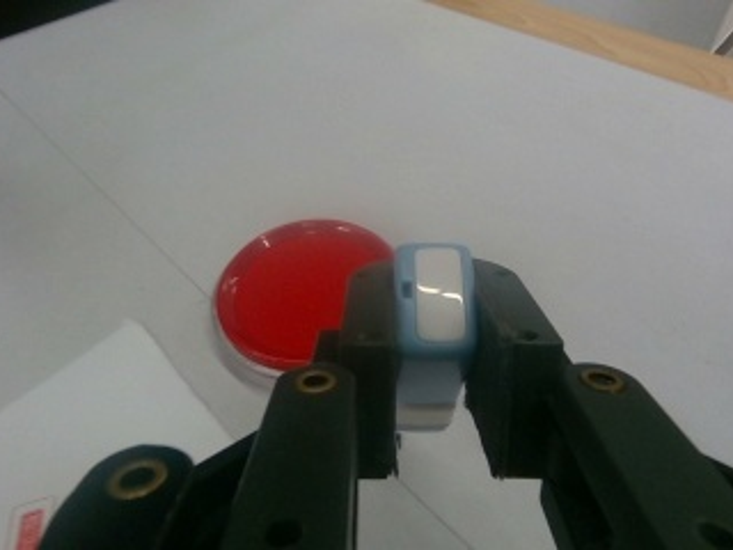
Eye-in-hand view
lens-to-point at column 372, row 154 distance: 28.1 cm
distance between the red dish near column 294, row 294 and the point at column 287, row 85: 19.1 cm
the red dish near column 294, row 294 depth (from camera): 20.4 cm
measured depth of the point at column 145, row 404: 19.0 cm
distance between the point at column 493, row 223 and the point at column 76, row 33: 38.1 cm
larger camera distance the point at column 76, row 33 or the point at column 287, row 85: The point at column 76, row 33
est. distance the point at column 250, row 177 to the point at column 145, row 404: 13.4 cm
